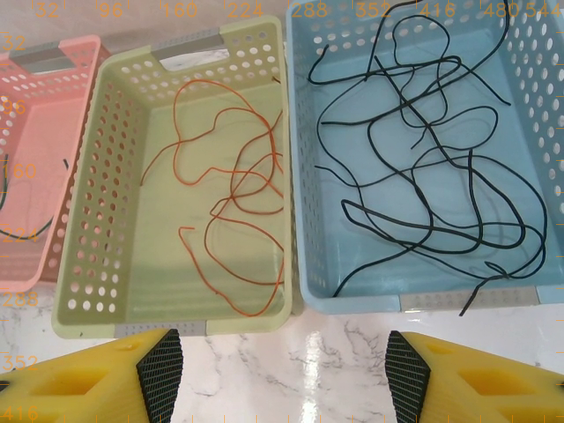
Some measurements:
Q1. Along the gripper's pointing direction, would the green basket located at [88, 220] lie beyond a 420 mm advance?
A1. no

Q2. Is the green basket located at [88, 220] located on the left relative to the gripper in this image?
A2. yes

